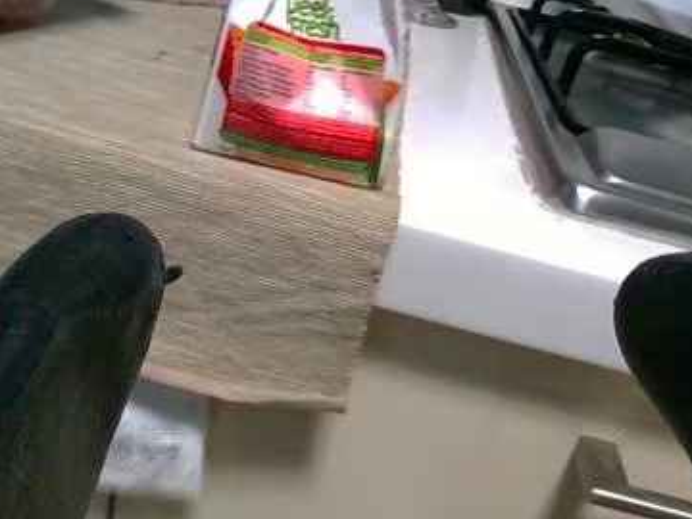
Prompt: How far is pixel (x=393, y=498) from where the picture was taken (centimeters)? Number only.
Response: 33.7

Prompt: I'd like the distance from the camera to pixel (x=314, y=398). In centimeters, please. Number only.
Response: 28.3

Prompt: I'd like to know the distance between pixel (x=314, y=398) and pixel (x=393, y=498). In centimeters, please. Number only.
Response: 8.1

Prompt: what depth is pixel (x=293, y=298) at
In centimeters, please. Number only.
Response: 26.7

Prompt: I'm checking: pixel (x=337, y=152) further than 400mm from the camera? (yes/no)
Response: no

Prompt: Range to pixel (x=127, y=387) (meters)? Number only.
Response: 0.094

